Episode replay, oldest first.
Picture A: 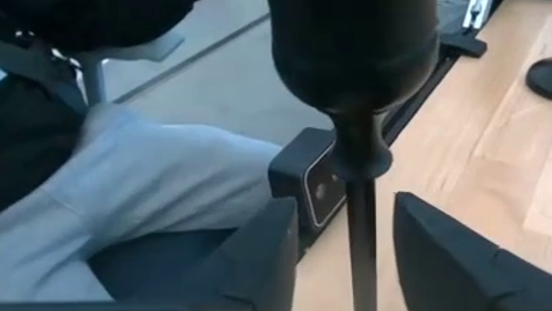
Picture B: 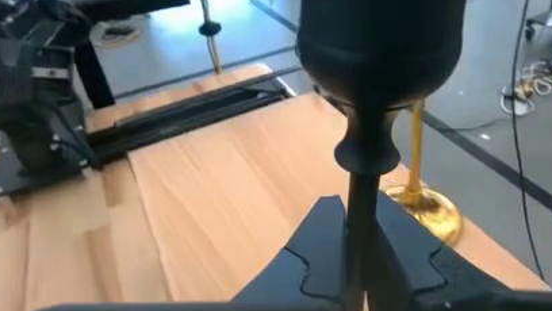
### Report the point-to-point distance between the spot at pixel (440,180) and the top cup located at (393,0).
1.775 m

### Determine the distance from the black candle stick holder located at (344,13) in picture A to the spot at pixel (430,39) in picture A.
0.018 m

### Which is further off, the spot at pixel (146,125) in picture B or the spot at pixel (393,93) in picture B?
the spot at pixel (146,125) in picture B

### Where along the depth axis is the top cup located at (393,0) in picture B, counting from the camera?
0.065 m

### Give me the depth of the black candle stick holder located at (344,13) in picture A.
0.064 m

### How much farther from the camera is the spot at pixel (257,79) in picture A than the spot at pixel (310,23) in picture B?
2.127 m

